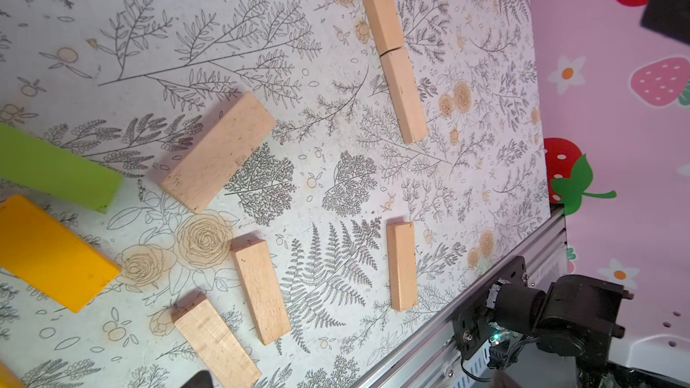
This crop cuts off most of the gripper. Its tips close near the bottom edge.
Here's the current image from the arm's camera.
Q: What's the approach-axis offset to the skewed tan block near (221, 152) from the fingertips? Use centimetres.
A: About 14.0 centimetres.
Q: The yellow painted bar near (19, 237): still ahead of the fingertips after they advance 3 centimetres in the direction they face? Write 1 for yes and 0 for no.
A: 1
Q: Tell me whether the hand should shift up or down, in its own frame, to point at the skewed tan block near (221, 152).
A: Up.
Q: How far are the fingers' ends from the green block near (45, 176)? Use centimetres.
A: About 19.0 centimetres.
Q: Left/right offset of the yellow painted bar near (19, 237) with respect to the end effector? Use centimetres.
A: Left 17.3 centimetres.
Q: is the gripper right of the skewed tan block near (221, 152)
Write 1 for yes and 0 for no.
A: 1
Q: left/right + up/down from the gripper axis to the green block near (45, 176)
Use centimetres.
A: Left 16.5 centimetres / up 3.7 centimetres.
